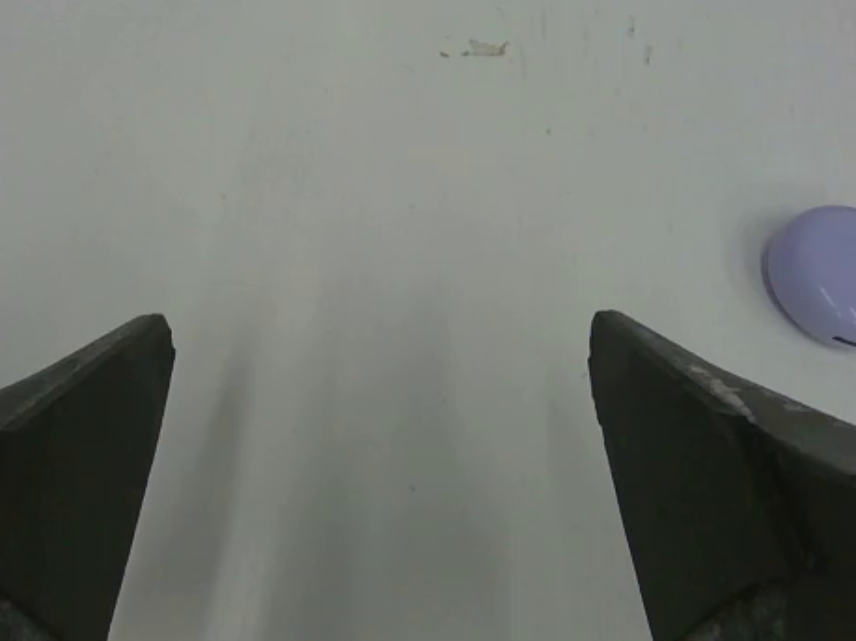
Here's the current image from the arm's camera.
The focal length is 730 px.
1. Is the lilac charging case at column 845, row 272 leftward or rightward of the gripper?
right
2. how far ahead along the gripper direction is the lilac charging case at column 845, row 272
about 5.5 cm
